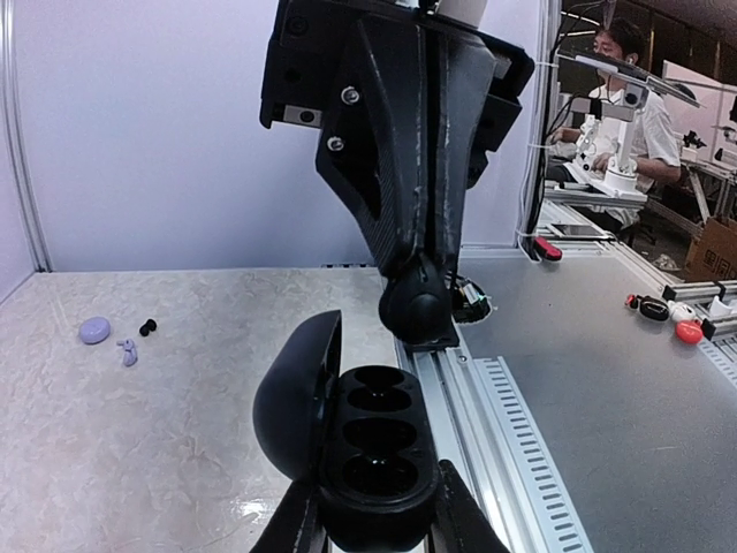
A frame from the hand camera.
1. Range to the black earbud at column 416, row 313?
[A] 0.15 metres
[B] 0.06 metres
[C] 0.25 metres
[D] 0.09 metres
D
2. Say how far the black earbud at column 416, row 313 is from the spot at pixel column 390, row 491.
[A] 0.04 metres
[B] 0.06 metres
[C] 0.02 metres
A
3. dist the spot at pixel column 554, row 75 to the spot at pixel column 289, row 277?
[A] 0.12 metres
[B] 0.34 metres
[C] 0.21 metres
[D] 0.58 metres
D
